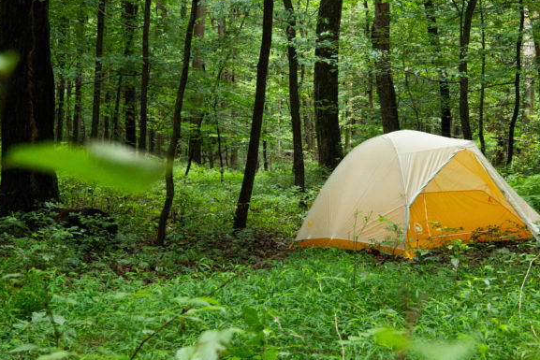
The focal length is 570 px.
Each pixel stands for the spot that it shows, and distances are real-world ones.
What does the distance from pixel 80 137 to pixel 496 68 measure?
13.9 m

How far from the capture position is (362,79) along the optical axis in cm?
1547

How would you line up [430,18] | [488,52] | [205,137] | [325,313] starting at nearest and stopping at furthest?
[325,313] < [488,52] < [430,18] < [205,137]

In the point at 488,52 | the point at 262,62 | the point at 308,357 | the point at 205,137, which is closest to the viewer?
the point at 308,357

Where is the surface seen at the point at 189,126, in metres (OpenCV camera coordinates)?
(-1.97, -1.34, 14.50)

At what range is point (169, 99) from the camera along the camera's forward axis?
1325 centimetres

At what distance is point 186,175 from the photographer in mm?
14055

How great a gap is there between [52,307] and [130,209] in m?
5.69

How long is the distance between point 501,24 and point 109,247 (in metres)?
10.1

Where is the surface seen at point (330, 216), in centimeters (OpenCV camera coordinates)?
(87, 51, 791)

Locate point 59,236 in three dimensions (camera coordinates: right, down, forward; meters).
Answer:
(-2.21, 0.59, 6.33)

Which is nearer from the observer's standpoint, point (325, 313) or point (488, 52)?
point (325, 313)

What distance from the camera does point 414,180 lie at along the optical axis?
24.4 feet

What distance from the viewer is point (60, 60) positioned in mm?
12512

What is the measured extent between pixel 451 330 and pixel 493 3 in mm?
10613

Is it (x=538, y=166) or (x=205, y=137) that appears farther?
(x=205, y=137)

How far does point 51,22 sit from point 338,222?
27.7 ft

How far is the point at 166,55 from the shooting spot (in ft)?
44.4

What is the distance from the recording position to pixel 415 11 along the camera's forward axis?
41.6ft

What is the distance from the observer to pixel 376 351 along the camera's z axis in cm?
348

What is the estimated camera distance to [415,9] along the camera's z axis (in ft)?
40.4

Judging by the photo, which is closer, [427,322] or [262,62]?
[427,322]

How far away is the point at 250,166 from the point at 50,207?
274 cm
